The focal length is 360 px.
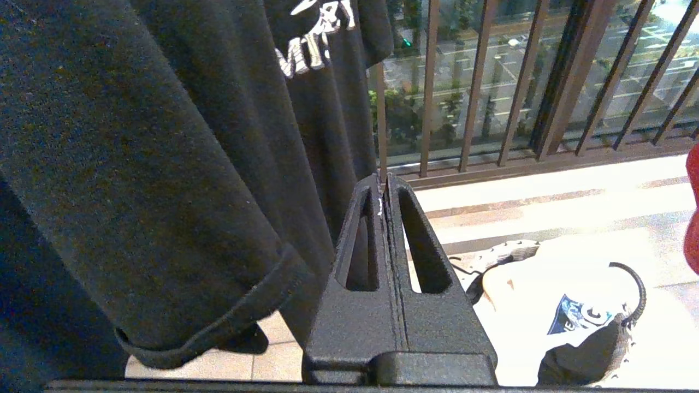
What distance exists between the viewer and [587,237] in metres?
1.23

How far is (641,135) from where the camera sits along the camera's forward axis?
3.718 feet
